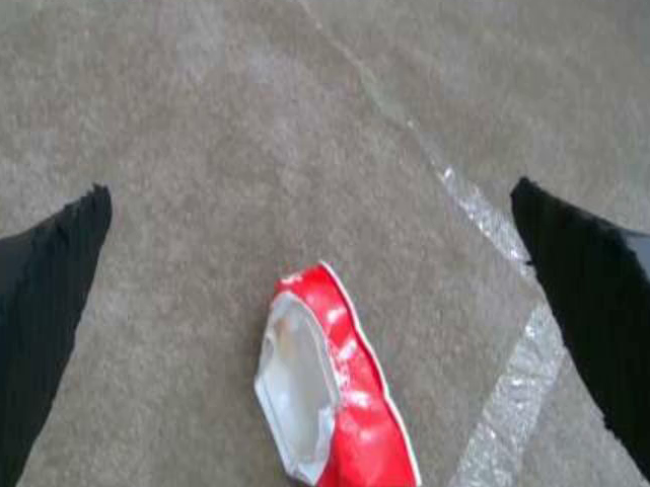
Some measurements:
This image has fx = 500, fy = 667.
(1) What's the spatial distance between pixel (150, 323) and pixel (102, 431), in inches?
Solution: Approx. 2.9 in.
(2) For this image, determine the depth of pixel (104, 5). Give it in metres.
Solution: Approx. 0.561 m.
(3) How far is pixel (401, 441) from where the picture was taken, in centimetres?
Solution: Approx. 39.1 cm.
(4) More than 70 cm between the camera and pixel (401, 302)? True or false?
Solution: False.
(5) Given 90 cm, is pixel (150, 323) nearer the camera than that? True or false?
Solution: True.
